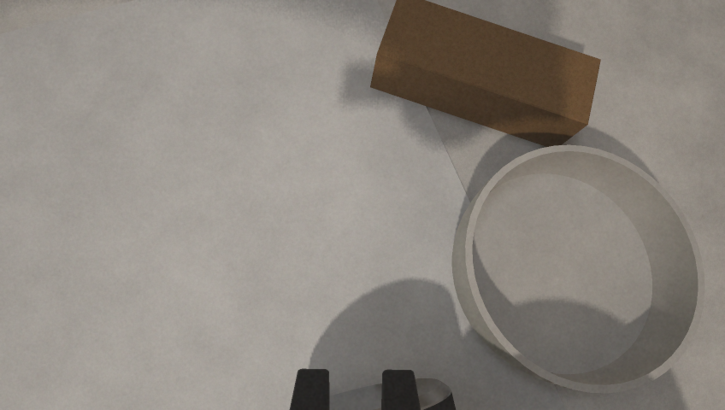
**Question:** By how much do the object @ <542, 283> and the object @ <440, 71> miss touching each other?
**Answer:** about 1.4 cm

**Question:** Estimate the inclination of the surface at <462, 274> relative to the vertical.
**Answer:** about 2 deg

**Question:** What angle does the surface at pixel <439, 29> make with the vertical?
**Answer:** about 90 deg

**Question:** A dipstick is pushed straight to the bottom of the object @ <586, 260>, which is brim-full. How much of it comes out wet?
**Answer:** about 3.5 cm

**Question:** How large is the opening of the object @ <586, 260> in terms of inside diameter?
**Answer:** about 13.6 cm

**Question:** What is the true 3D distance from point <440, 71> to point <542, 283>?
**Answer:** about 15.1 cm

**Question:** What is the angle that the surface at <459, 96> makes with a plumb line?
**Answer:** about 0 deg

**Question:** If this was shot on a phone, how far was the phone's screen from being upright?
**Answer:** about 74 deg

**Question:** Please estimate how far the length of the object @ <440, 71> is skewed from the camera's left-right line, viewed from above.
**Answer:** about 18 deg

